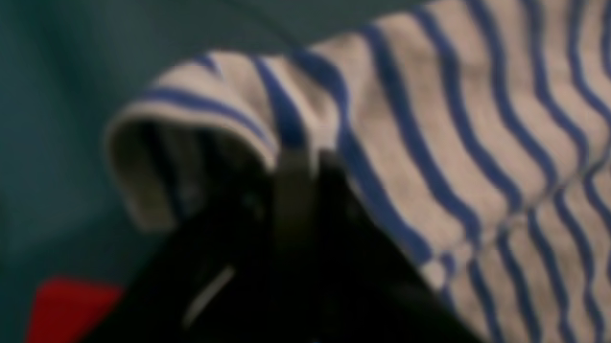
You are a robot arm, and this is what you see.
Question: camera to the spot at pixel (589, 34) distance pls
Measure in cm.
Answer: Its depth is about 24.3 cm.

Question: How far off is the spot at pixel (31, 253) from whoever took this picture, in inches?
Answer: Somewhere near 7.4 in.

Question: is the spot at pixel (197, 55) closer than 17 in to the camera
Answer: yes

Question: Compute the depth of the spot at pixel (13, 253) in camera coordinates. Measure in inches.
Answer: 7.3 in or so.

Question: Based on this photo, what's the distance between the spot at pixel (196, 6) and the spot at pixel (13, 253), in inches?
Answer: Looks like 4.6 in.

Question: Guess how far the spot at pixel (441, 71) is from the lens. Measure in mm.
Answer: Looks like 223 mm.

